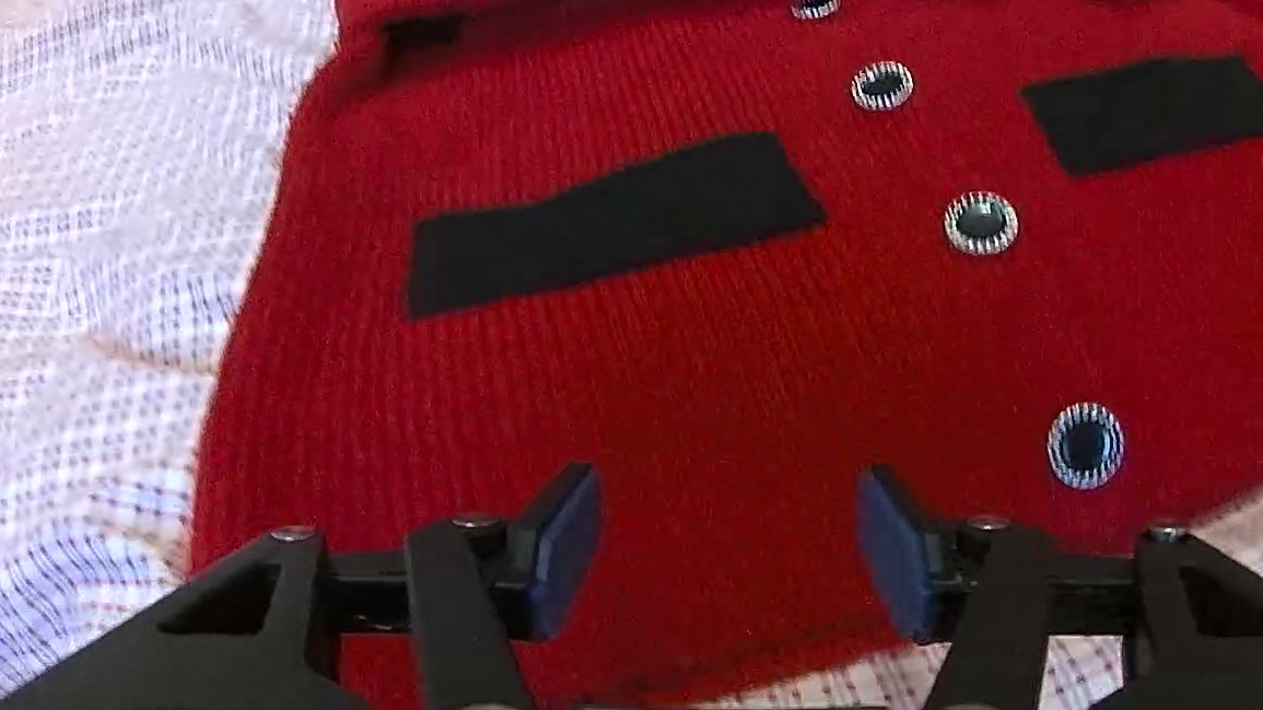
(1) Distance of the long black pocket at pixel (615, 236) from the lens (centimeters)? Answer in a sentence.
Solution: Relative to the camera, the long black pocket at pixel (615, 236) sits at a depth of 23.1 cm.
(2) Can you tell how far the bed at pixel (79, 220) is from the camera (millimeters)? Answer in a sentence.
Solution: From the lens, the bed at pixel (79, 220) is about 260 mm away.
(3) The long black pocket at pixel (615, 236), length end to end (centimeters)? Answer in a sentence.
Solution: Measured along its longest side, the long black pocket at pixel (615, 236) is about 11.9 cm.
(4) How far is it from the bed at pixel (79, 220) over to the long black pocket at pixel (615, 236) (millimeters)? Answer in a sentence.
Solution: The distance of the bed at pixel (79, 220) from the long black pocket at pixel (615, 236) is about 247 mm.
